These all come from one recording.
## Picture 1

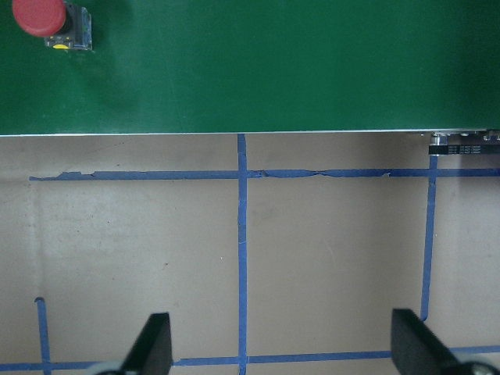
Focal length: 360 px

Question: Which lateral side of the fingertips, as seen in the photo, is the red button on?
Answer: Left

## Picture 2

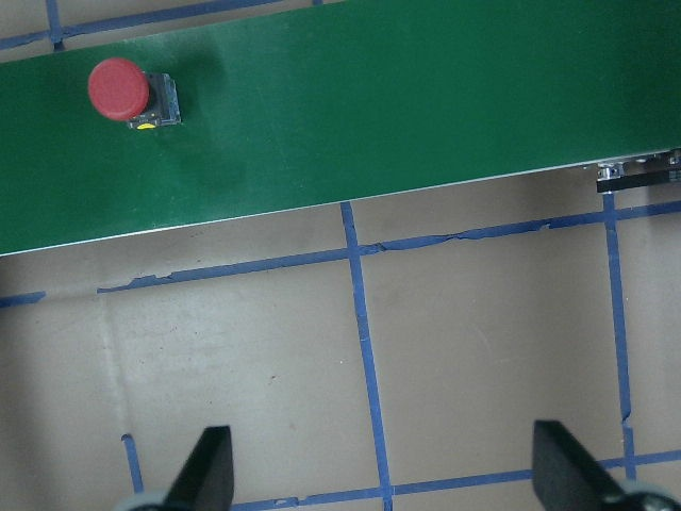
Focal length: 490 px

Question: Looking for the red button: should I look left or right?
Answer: Left

